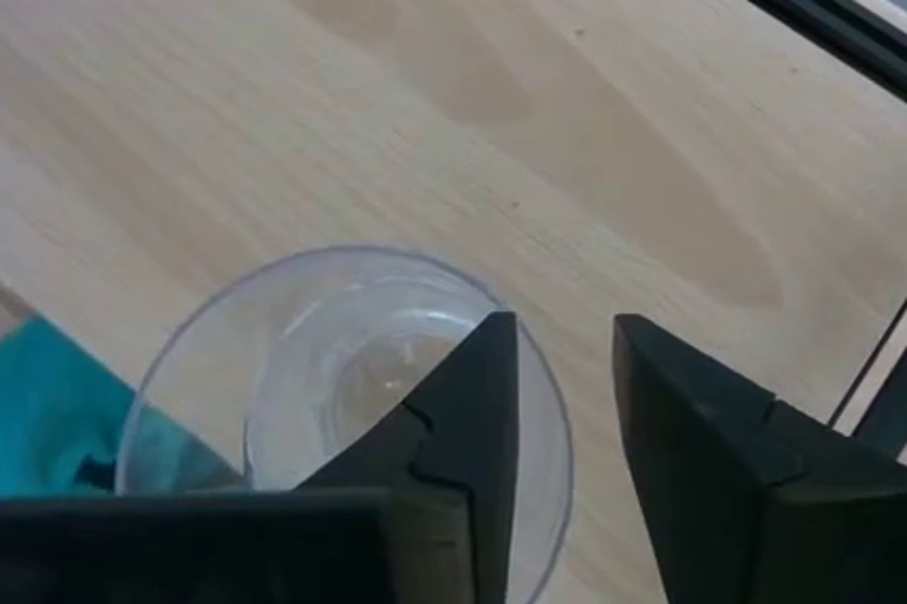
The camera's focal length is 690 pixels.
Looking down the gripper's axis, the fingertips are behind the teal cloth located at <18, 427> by 12.4 centimeters.
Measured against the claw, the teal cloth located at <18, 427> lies left.
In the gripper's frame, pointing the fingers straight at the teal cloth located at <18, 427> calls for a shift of 20.4 centimeters to the left and 11.1 centimeters down.
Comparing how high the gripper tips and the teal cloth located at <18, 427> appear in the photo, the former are higher.
